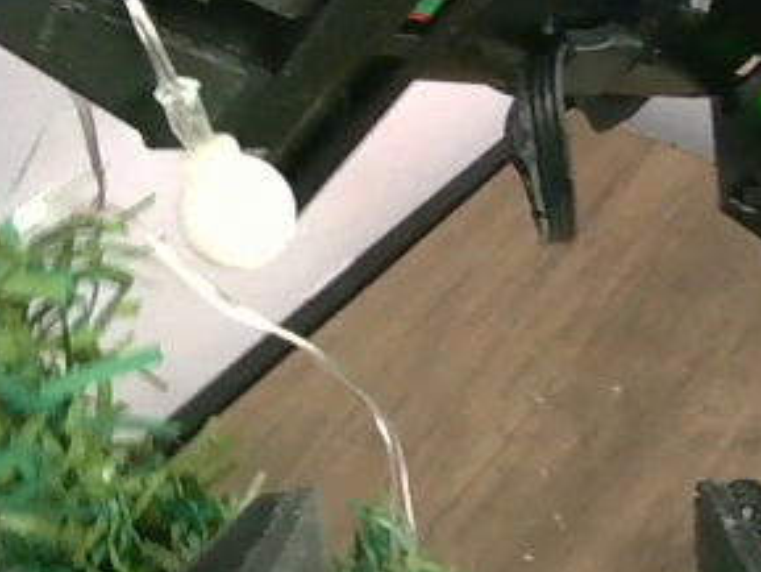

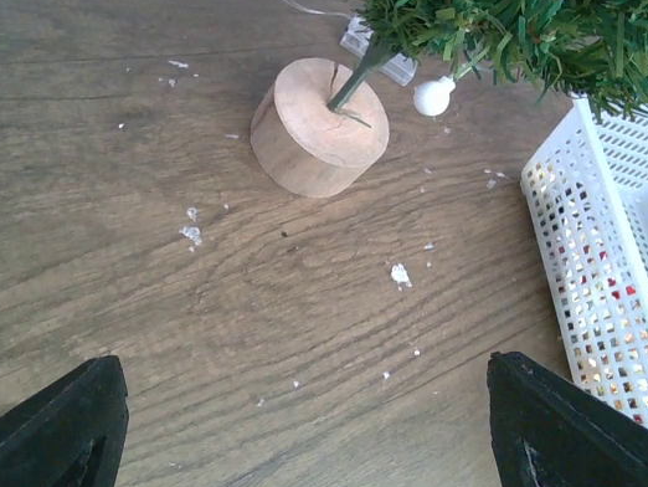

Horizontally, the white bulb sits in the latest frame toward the right.
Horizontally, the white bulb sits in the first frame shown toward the left.
